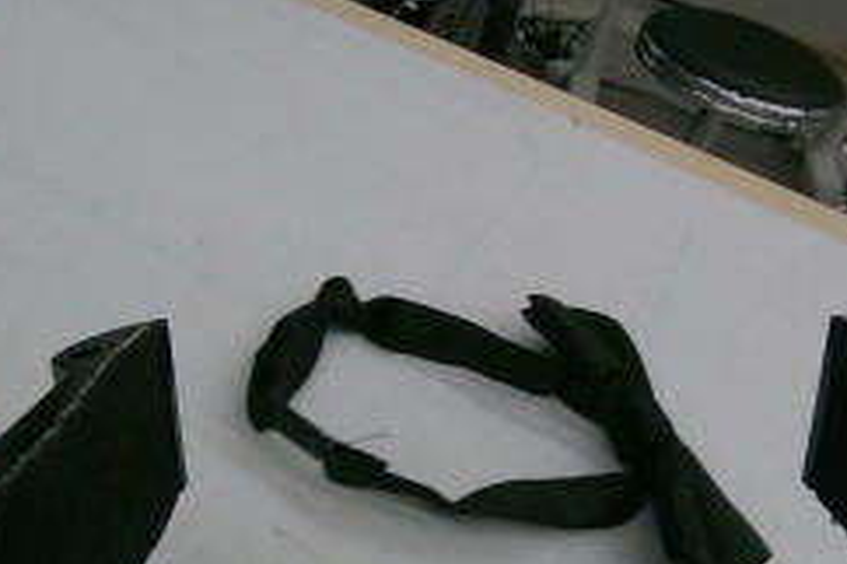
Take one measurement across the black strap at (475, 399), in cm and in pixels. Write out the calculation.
Real size ≈ 12.4 cm
Endpoints: (268, 340), (699, 463)
Size in pixels = √((699 - 268)² + (463 - 340)²) = 448 px
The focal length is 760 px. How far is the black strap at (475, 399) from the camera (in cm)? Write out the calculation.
Depth = focal length × real size / size in pixels = 760 × 12.4 / 448 = 21.0 cm
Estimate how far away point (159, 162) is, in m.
0.282
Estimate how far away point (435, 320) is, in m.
0.234
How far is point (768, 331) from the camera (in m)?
0.285
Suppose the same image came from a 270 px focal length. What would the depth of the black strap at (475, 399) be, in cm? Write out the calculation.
Depth = focal length × real size / size in pixels = 270 × 12.4 / 448 = 7.5 cm
